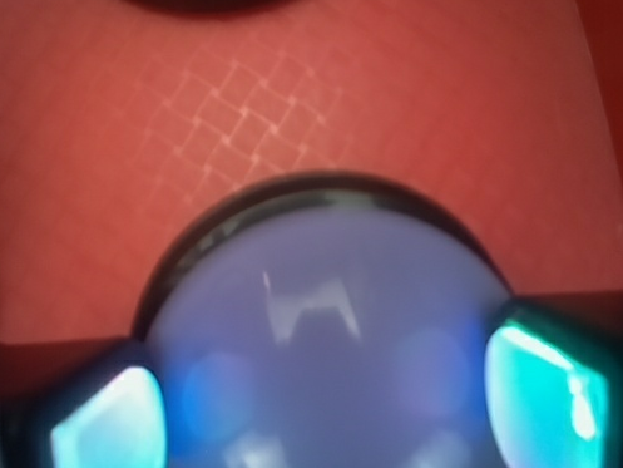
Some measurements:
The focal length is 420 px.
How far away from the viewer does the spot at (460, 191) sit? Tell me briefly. The distance between the lens and the spot at (460, 191) is 10.1cm.
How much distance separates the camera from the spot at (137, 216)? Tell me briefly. Along the camera's viewing axis, the spot at (137, 216) is 9.6cm out.
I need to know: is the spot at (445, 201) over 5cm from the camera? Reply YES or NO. YES.
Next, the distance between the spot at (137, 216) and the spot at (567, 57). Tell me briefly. The distance separating the spot at (137, 216) and the spot at (567, 57) is roughly 11.8cm.
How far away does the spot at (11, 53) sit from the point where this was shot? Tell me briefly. Looking through the camera, the spot at (11, 53) is about 9.4cm away.
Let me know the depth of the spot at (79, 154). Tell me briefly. The distance from the camera to the spot at (79, 154) is 9.5cm.
